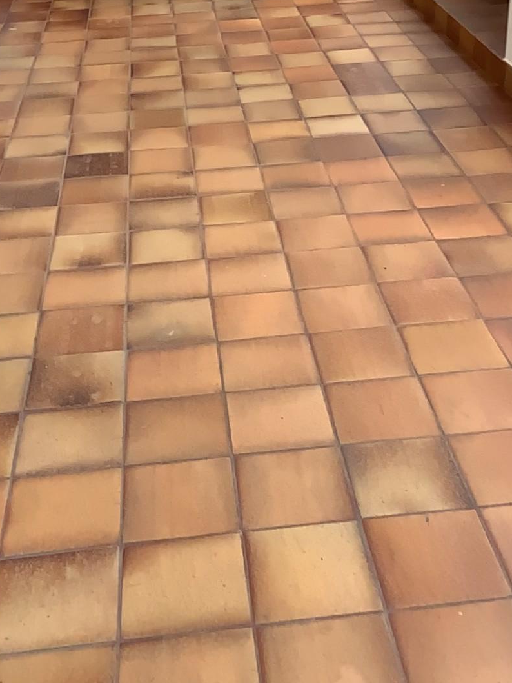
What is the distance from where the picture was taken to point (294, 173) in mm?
3798

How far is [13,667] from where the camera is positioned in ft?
6.23

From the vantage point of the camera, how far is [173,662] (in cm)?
190

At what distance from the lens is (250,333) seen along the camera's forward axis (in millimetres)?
2846

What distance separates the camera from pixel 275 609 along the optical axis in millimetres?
1994

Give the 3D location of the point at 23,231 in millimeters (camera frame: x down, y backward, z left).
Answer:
(-369, -3455, 783)

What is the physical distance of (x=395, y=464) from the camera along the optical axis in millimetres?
2345

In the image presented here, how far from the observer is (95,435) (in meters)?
2.48

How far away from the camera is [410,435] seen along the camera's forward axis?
7.99ft

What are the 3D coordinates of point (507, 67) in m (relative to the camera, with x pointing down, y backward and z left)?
(-1.23, -4.54, -1.13)

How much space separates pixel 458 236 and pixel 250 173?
890 mm

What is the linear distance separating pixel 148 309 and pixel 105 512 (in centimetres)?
86

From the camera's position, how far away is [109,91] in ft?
15.3

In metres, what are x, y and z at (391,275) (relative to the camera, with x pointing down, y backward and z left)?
(-0.20, -3.11, -0.41)

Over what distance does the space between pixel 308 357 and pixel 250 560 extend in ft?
2.49
